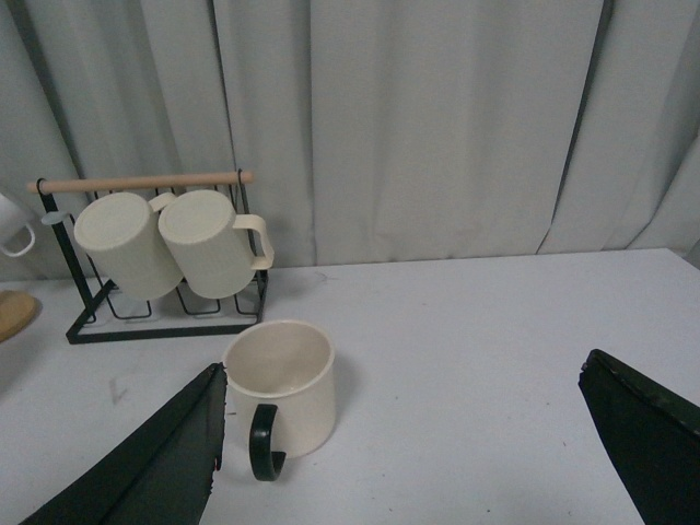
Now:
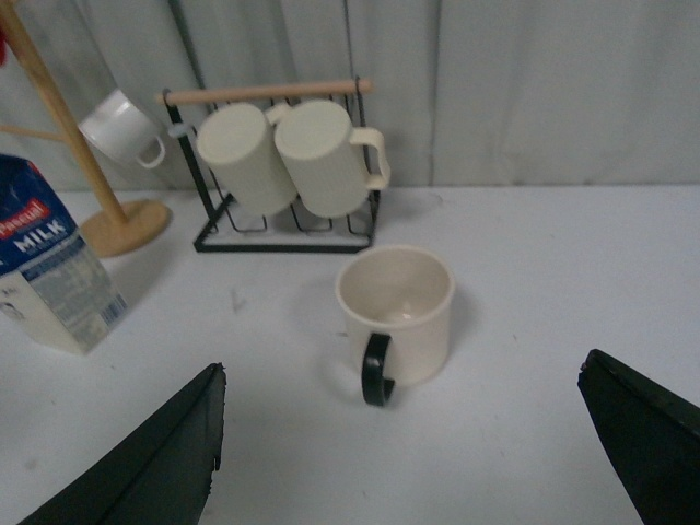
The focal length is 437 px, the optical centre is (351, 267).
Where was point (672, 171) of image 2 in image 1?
[511, 245]
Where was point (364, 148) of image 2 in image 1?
[249, 232]
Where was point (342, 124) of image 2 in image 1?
[226, 210]
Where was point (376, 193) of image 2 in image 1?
[263, 273]
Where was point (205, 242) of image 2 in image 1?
[80, 332]
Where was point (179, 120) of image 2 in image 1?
[55, 209]
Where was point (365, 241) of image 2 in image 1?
[254, 319]
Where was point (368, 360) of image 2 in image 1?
[255, 432]
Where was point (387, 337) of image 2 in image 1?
[274, 407]
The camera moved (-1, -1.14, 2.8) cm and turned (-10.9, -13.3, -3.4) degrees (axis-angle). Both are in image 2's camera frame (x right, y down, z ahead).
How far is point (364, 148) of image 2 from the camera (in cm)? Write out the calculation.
In image 1: (249, 232)
Lens distortion: small
With the camera's turn undone = (249, 232) rotated by (10.9, 13.3, 3.4) degrees = (356, 145)
Parallax in x = 356 - 364 = -8 px, too small to triangulate
Depth ≈ 45.3 cm
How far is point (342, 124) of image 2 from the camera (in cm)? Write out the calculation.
In image 1: (226, 210)
Lens distortion: small
With the camera's turn undone = (226, 210) rotated by (10.9, 13.3, 3.4) degrees = (334, 121)
Parallax in x = 334 - 342 = -8 px, too small to triangulate
Depth ≈ 40.5 cm
